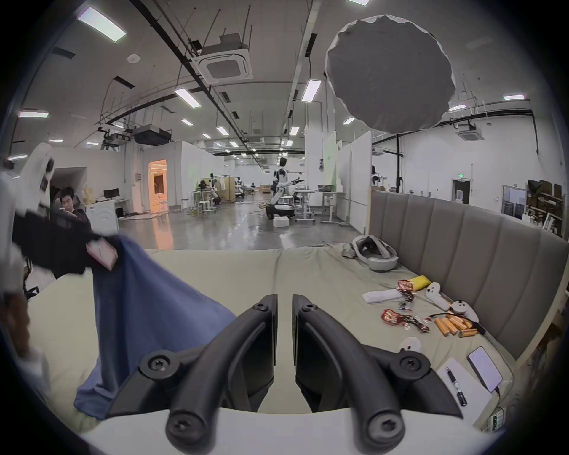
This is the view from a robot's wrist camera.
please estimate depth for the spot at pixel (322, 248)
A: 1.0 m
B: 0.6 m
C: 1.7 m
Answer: A
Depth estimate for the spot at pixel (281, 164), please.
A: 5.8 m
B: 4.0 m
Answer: B
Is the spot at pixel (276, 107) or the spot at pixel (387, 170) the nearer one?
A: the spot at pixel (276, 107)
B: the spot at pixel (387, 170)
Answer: A
